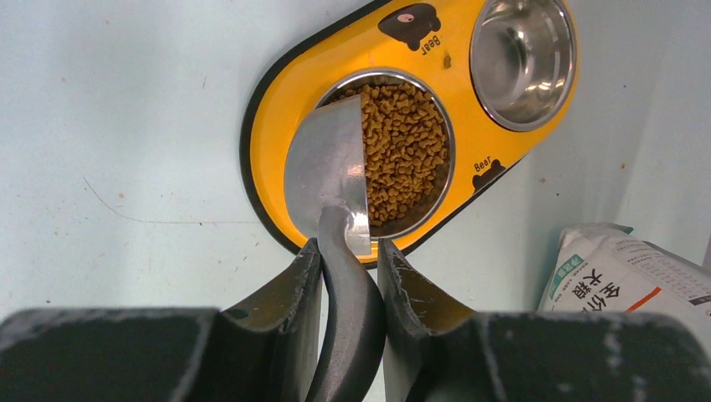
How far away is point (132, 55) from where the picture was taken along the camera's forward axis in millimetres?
253

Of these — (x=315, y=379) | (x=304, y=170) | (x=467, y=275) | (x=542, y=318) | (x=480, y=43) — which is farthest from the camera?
(x=467, y=275)

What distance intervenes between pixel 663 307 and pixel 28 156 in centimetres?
51.1

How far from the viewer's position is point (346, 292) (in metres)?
0.113

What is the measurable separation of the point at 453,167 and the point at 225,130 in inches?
7.62

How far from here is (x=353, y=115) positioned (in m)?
0.168

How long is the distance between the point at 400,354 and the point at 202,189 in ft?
0.814

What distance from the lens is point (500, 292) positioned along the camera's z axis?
436 millimetres

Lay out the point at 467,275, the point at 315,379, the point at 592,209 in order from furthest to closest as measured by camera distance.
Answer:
the point at 592,209 > the point at 467,275 > the point at 315,379

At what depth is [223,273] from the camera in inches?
11.94

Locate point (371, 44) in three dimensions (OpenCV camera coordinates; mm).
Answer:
(11, -121, 278)

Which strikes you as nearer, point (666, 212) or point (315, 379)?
point (315, 379)

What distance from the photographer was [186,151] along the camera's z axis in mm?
277

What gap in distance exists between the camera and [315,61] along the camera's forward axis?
277 mm

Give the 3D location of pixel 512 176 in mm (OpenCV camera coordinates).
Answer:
(177, -29, 412)

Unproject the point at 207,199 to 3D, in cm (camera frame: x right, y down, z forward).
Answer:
(-12.1, -0.1, 28.8)

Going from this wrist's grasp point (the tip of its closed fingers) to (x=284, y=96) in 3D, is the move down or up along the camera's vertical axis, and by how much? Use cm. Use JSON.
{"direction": "up", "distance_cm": 9.9}

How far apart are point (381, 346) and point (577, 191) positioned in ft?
1.482

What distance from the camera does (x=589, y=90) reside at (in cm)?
43.8

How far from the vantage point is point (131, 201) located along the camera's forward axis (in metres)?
0.268

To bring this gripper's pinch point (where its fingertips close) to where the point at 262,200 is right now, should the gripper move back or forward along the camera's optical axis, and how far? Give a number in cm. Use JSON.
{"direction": "forward", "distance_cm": 15.1}

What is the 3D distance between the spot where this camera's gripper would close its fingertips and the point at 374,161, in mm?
155

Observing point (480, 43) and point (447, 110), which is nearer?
point (447, 110)

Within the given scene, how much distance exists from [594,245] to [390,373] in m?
0.385

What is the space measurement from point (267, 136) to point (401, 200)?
0.125m

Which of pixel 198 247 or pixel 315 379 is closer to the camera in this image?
pixel 315 379

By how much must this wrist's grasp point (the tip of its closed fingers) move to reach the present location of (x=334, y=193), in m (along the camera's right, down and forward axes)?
(-0.009, -0.022, 0.009)
